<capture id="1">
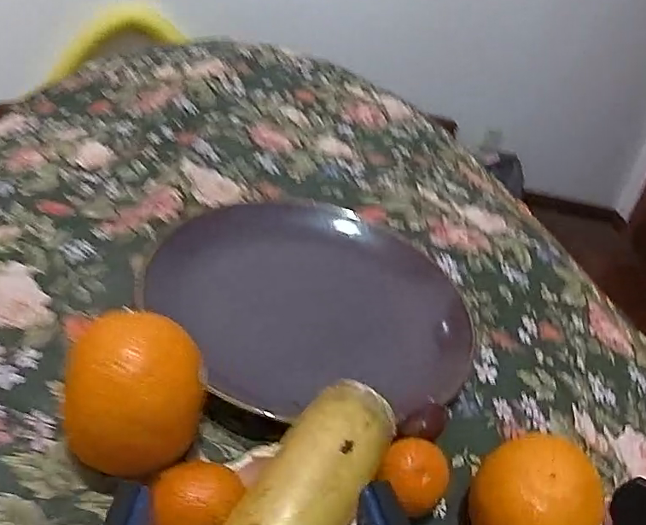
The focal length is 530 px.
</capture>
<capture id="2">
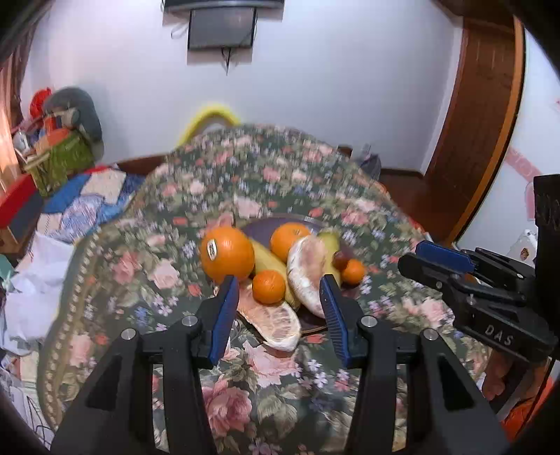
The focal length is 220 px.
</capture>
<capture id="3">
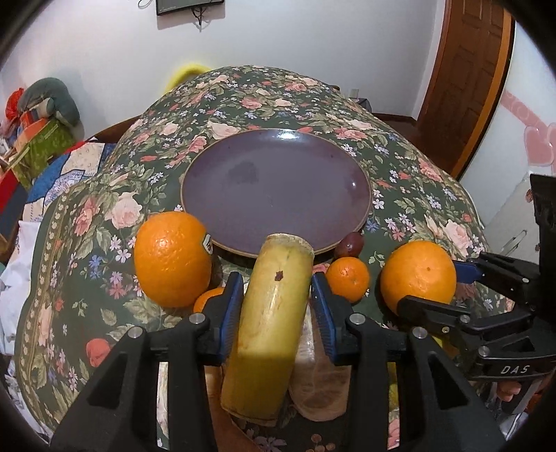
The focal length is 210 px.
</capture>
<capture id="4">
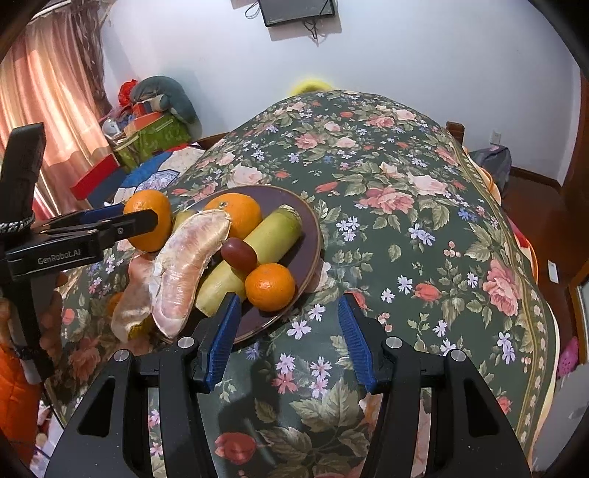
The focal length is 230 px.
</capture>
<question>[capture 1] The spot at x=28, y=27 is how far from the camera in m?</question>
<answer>Around 1.23m.</answer>
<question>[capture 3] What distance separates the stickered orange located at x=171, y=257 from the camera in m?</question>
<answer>Looks like 0.11m.</answer>
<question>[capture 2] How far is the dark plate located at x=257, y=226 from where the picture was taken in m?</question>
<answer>0.33m.</answer>
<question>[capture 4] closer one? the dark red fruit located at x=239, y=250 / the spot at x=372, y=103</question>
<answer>The dark red fruit located at x=239, y=250 sits closer.</answer>
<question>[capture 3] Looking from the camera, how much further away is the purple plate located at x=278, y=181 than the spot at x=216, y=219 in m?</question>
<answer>Looks like 0.04m.</answer>
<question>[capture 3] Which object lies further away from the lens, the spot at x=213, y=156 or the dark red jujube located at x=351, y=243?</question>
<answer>It would be the spot at x=213, y=156.</answer>
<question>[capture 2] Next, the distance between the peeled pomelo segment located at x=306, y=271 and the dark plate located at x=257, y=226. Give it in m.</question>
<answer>approx 0.13m</answer>
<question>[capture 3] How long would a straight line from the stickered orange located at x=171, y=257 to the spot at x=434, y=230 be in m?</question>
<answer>I get 0.26m.</answer>
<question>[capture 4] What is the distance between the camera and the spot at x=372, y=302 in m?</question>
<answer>Maybe 0.16m.</answer>
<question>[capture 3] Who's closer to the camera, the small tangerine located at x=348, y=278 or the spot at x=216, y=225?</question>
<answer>The small tangerine located at x=348, y=278, it seems.</answer>
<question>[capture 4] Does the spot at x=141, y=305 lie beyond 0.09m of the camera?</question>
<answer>yes</answer>
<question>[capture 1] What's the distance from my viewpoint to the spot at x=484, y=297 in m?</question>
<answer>That's 0.37m.</answer>
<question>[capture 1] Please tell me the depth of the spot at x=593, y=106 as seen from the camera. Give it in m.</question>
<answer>Looks like 1.89m.</answer>
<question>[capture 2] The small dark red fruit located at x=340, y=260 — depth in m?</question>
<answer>Estimated at 0.25m.</answer>
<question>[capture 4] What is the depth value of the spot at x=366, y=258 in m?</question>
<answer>Looks like 0.18m.</answer>
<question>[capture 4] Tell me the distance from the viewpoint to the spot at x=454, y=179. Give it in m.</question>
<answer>Roughly 0.25m.</answer>
